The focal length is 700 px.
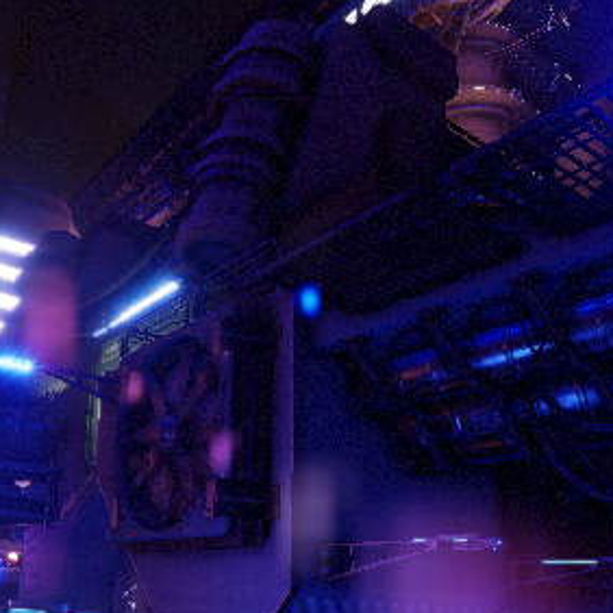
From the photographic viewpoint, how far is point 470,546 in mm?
9566

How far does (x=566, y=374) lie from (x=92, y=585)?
2400 cm

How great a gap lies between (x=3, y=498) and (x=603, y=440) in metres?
24.7

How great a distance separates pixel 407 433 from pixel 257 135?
10928 mm

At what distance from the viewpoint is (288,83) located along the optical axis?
22.0m

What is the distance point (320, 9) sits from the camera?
4991 cm

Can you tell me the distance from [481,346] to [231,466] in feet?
14.2

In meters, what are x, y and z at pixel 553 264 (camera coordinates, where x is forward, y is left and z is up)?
(9.92, -3.04, 0.43)

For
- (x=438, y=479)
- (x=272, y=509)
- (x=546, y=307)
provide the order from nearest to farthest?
1. (x=546, y=307)
2. (x=272, y=509)
3. (x=438, y=479)

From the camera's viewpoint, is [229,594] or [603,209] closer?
[603,209]

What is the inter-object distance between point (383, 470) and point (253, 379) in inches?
122

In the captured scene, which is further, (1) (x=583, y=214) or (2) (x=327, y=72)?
(2) (x=327, y=72)

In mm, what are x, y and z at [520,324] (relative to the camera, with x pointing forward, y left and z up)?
(10582, -2876, -361)

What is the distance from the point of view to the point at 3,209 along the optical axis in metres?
57.0

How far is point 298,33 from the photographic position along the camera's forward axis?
23726 mm

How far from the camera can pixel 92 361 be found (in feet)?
98.0

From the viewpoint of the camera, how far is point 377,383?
39.9 ft

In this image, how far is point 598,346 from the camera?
409 inches

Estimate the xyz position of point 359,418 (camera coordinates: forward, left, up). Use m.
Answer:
(13.05, -0.90, -2.13)

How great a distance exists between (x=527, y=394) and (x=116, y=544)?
8261 millimetres

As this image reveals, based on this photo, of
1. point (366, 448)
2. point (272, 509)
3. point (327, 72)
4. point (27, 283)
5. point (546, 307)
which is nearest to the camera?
point (546, 307)

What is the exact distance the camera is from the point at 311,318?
12898mm

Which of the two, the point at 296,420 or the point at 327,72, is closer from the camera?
the point at 296,420
